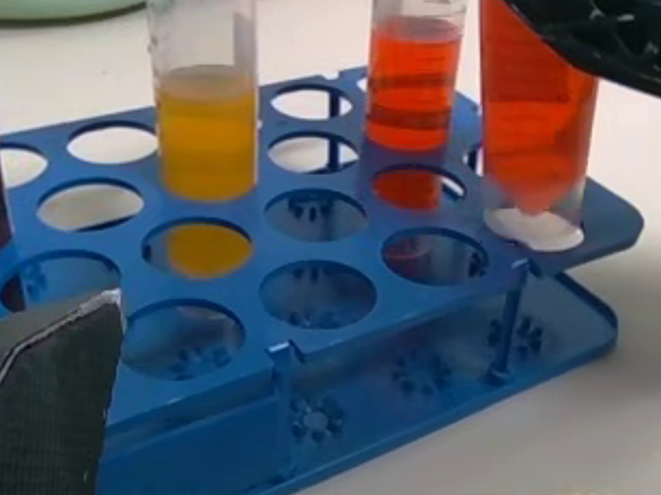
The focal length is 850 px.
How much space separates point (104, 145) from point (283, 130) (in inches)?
2.70

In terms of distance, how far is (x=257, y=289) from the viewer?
0.201 m

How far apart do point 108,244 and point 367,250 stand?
65 millimetres

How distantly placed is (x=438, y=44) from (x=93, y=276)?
0.120 meters

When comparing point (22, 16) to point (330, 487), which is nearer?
point (330, 487)

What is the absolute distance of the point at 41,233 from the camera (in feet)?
0.714

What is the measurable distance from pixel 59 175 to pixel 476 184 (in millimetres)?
120

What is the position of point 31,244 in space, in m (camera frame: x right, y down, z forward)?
(-0.075, -0.001, 0.214)

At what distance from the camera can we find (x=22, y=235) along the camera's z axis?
0.216 metres

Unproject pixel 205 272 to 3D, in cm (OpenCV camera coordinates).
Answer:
(-3.2, 0.6, 21.8)

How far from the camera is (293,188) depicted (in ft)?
0.800

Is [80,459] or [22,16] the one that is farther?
[22,16]

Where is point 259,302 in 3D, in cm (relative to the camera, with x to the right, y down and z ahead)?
(-1.6, 1.3, 19.6)

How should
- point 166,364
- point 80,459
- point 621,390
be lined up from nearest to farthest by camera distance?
point 80,459
point 166,364
point 621,390

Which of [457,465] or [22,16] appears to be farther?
[22,16]

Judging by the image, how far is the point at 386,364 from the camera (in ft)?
0.776

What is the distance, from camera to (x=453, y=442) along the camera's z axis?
8.78 inches

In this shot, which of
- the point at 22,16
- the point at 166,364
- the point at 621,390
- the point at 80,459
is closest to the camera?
the point at 80,459

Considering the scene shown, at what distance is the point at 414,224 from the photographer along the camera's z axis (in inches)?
8.99

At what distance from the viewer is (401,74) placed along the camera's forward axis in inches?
10.10

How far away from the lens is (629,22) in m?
0.178

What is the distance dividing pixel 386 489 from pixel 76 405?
0.453ft

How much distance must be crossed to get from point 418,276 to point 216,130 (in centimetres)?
6.6
